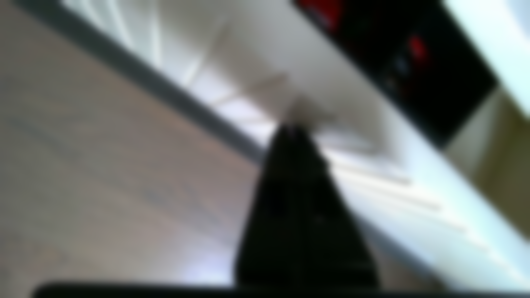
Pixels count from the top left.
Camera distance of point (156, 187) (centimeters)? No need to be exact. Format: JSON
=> {"result_cm": 47}
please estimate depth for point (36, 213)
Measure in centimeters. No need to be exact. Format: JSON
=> {"result_cm": 41}
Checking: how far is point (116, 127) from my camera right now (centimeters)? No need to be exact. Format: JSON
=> {"result_cm": 44}
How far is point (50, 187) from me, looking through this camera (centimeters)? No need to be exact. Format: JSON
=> {"result_cm": 41}
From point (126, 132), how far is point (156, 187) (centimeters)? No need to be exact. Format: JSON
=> {"result_cm": 11}
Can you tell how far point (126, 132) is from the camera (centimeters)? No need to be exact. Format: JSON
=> {"result_cm": 44}
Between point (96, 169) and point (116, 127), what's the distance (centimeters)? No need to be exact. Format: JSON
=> {"result_cm": 8}
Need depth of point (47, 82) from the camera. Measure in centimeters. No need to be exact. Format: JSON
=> {"result_cm": 40}
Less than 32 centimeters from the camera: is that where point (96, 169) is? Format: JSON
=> {"result": false}
